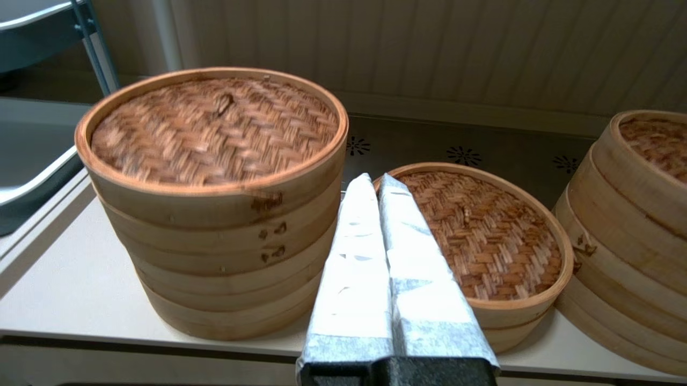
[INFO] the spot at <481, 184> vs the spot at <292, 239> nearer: The spot at <292, 239>.
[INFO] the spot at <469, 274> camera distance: 399 mm.
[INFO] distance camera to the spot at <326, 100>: 399 mm.
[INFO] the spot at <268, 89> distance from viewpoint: 420 mm.
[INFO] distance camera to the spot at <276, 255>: 332 mm.
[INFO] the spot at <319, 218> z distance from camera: 346 mm.
